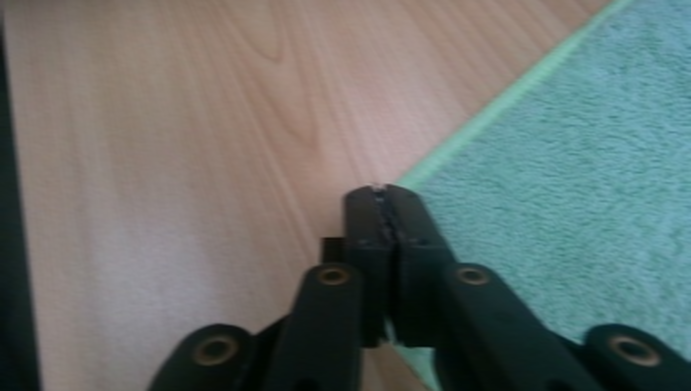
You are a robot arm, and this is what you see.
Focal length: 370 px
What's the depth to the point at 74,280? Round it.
About 5 inches.
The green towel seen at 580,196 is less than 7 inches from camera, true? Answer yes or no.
Yes.
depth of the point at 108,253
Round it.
About 5 inches.
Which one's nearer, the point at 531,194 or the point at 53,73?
The point at 531,194.
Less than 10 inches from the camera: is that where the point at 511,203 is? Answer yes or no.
Yes.
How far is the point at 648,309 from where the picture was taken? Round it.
About 4 inches.
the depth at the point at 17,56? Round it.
About 6 inches.
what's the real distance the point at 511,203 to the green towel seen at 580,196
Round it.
About 1 inch.
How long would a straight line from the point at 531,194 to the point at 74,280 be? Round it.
About 6 inches.
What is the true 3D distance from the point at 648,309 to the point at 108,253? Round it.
About 6 inches.
